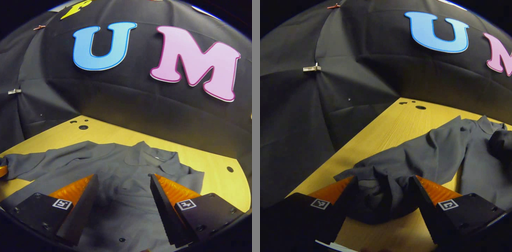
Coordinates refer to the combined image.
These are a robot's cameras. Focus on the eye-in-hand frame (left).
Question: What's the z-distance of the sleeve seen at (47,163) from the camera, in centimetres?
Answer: 26.9 centimetres

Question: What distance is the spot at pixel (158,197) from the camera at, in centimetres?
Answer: 9.1 centimetres

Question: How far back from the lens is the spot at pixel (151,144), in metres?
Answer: 0.509 metres

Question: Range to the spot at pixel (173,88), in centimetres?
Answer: 38.8 centimetres

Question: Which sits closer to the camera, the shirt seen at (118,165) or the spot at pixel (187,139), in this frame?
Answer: The shirt seen at (118,165)

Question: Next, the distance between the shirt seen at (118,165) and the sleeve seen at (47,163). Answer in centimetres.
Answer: 23.7 centimetres

